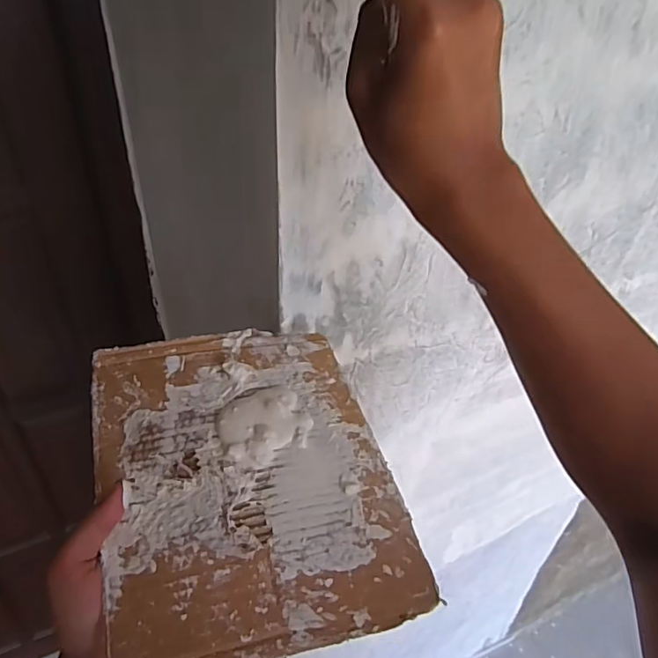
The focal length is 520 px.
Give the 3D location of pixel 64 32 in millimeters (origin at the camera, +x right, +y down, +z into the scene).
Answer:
(-355, -387, 713)

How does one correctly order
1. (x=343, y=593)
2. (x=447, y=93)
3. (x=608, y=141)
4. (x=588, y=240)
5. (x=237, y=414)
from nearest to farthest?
1. (x=447, y=93)
2. (x=343, y=593)
3. (x=237, y=414)
4. (x=608, y=141)
5. (x=588, y=240)

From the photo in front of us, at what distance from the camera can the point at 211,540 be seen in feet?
0.952

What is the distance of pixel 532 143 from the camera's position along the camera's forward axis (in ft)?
1.607

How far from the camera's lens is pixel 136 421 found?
1.125 feet

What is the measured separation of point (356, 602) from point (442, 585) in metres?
0.822

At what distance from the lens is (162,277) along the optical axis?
864mm

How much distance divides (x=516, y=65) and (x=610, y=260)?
0.294 meters

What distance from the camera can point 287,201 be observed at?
0.400 m

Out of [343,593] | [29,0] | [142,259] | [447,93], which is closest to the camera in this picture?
[447,93]

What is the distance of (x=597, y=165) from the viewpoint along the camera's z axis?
544 mm

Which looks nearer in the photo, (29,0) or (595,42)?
(595,42)

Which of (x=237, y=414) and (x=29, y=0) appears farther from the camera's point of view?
(x=29, y=0)

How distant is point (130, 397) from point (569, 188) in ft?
1.470

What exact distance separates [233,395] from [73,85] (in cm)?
60.9

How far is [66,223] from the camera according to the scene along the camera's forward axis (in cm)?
85.3

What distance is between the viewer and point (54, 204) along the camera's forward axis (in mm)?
830

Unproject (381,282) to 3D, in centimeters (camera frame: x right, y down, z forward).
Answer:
(4.5, -3.9, 48.8)

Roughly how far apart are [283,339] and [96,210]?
0.572 metres

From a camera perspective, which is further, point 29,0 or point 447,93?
point 29,0

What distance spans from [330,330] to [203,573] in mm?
263

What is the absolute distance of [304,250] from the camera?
1.410 feet

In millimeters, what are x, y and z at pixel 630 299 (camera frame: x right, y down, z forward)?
(376, -31, 711)
